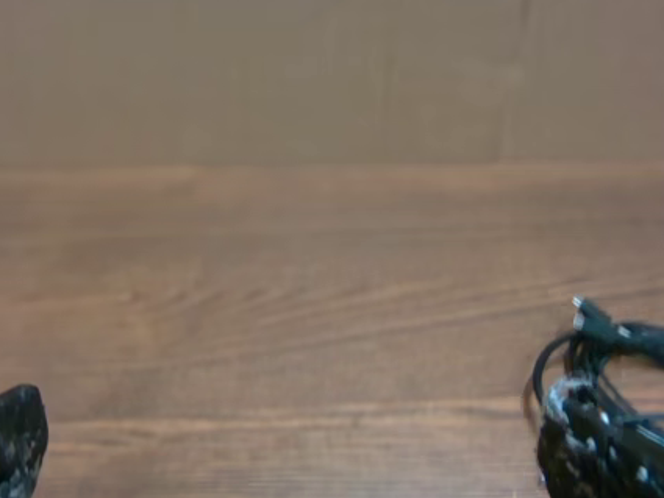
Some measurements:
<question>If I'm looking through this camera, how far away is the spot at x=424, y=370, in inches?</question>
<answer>13.2 in, roughly.</answer>
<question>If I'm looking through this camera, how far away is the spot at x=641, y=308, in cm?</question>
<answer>Maybe 40.4 cm.</answer>
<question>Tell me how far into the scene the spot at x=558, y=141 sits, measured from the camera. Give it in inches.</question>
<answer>Around 25.7 in.</answer>
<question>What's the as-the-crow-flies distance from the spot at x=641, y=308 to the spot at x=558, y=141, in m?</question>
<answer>0.312 m</answer>
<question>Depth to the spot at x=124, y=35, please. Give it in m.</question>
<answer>About 0.515 m.</answer>
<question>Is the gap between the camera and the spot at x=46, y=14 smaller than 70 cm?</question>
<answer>yes</answer>
